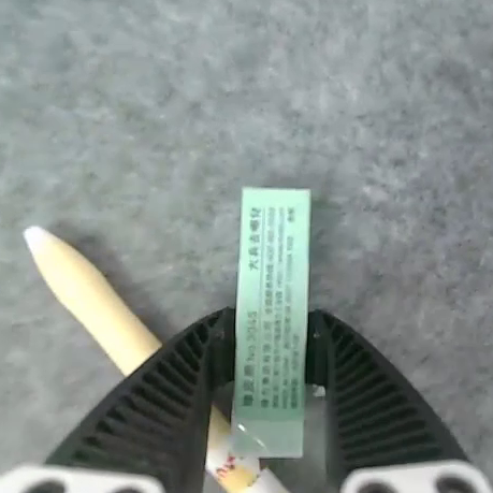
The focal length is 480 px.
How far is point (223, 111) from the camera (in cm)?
13.0
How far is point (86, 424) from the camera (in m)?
0.086
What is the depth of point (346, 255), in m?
0.133
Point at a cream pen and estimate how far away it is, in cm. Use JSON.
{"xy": [84, 294], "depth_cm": 11.6}
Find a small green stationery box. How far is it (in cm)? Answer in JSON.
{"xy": [273, 312], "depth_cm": 11.7}
